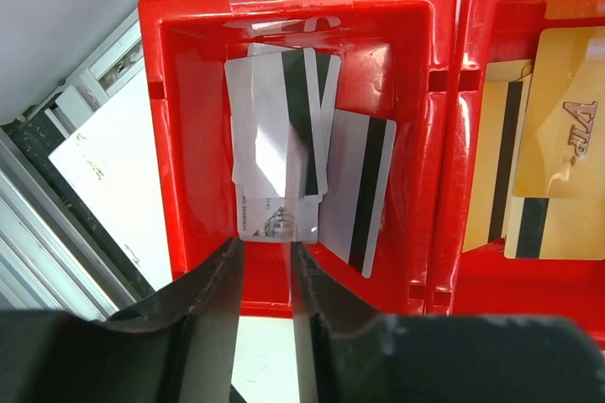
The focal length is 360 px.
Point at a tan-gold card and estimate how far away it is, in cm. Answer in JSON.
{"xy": [580, 119], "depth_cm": 18.4}
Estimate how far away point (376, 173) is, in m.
0.187
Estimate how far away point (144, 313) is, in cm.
7.4
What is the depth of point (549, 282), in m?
0.216
